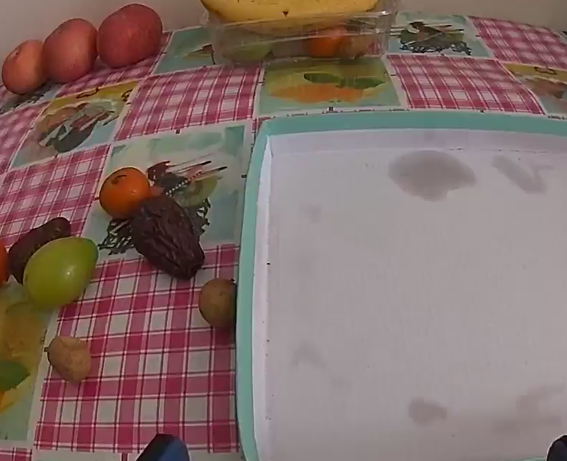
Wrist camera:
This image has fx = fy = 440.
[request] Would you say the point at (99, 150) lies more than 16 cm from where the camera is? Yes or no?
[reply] Yes.
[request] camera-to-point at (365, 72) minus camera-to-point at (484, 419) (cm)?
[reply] 20.6
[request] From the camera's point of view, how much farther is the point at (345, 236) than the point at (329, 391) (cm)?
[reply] 6.0
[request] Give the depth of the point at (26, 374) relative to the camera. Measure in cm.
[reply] 22.4
